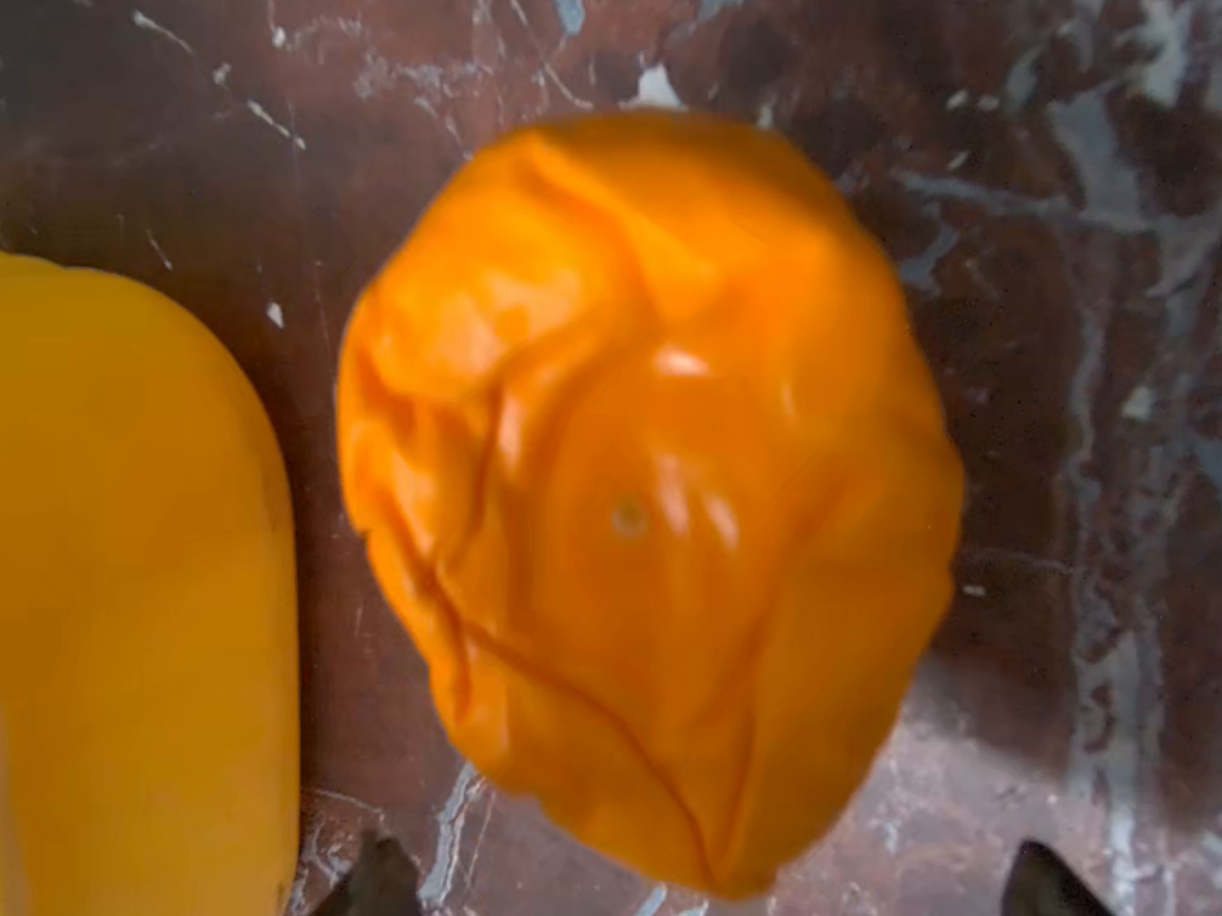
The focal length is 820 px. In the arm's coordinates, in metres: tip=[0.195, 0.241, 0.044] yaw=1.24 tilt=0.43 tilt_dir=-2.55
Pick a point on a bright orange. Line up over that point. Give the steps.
Bright orange: pixel (650, 468)
Going straight down, the gripper lands at: (790, 699)
Offset right in the picture ~ -0.002 m
Offset up in the picture ~ 0.048 m
Picture right, in the arm's axes = (cos(yaw), sin(yaw)) = (cos(1.24), sin(1.24)) = (0.325, 0.946)
Picture up, in the arm's axes = (-sin(yaw), cos(yaw)) = (-0.946, 0.325)
Move = offset right * picture right + offset up * picture up = -0.002 * (0.325, 0.946) + 0.048 * (-0.946, 0.325) = (-0.046, 0.014) m
Target = tip + move = (0.195, 0.241) + (-0.046, 0.014) = (0.149, 0.255) m
Length of the move = sqrt((-0.046)**2 + 0.014**2) = 0.048 m
Lined up already (within 0.02 m)? 0.048 >= 0.02, so no
